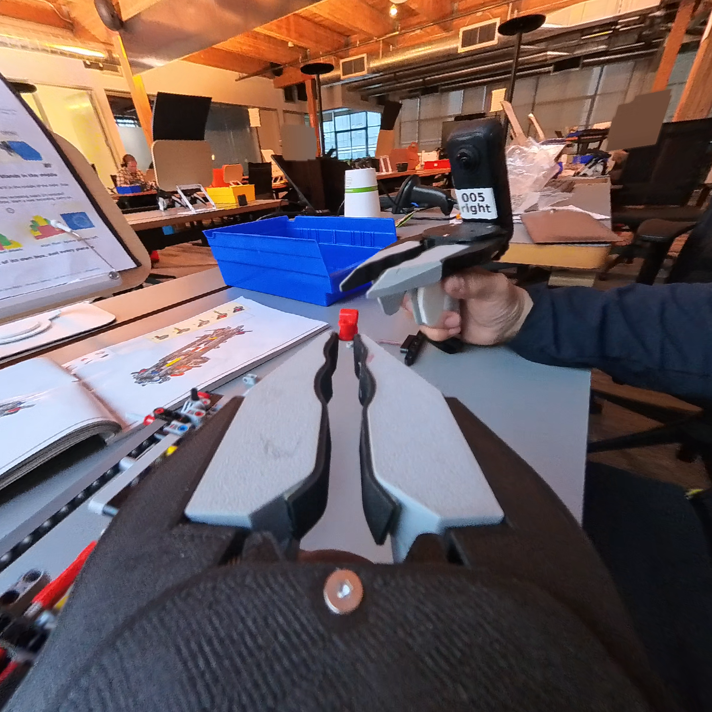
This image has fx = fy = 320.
depth of the blue bin at (x=295, y=256): 19.1 inches
the spot at (x=1, y=313) camera depth: 13.7 inches
the spot at (x=433, y=452) or the spot at (x=330, y=180) in front: The spot at (x=433, y=452)
